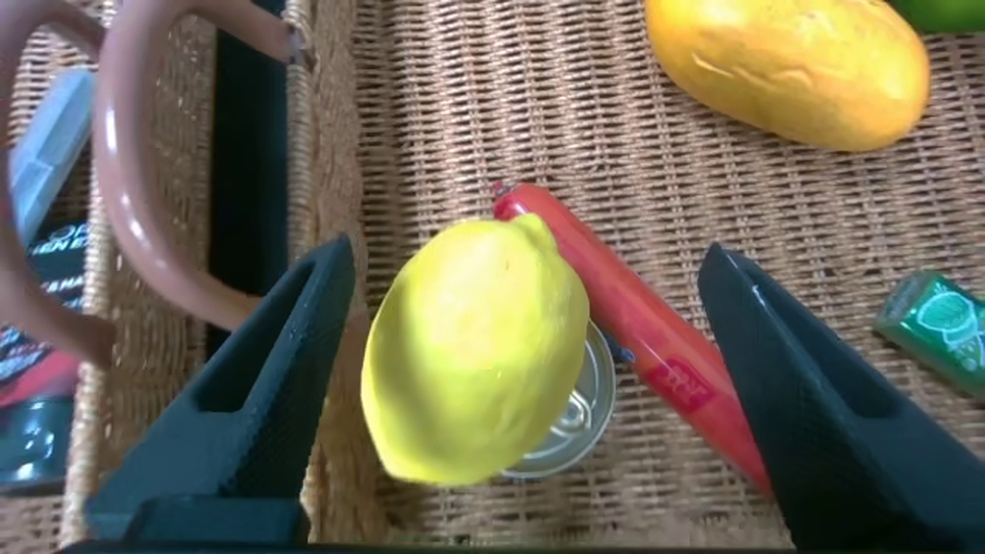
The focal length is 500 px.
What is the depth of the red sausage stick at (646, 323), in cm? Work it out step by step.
Actual span ≈ 2.4 cm
Edge pixels: (623, 348), (666, 303)
Span in the image = sqrt((666 - 623)^2 + (348 - 303)^2) = 62 px
Depth = focal length * actual span / span in the image = 500 * 2.4 / 62 = 19.4 cm
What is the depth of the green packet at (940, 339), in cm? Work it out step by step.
Actual span ≈ 3.1 cm
Edge pixels: (924, 364), (972, 296)
Span in the image = sqrt((972 - 924)^2 + (364 - 296)^2) = 83 px
Depth = focal length * actual span / span in the image = 500 * 3.1 / 83 = 18.7 cm
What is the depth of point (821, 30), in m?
0.185
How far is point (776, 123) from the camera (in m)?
0.213
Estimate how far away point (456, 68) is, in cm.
25.0
